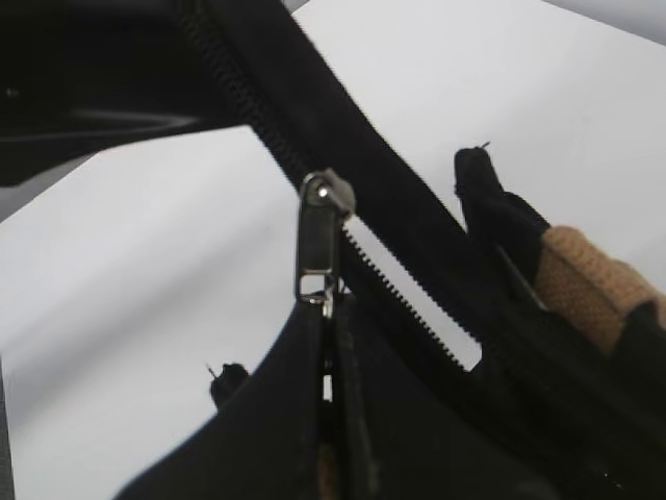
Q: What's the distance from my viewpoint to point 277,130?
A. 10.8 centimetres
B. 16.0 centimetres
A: A
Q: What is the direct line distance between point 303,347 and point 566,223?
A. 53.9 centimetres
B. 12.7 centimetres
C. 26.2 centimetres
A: C
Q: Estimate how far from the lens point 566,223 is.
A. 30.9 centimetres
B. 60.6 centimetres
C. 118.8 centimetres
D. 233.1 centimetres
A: A
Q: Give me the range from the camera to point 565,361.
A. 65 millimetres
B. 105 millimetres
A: B
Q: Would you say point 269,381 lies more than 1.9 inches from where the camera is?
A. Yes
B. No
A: A
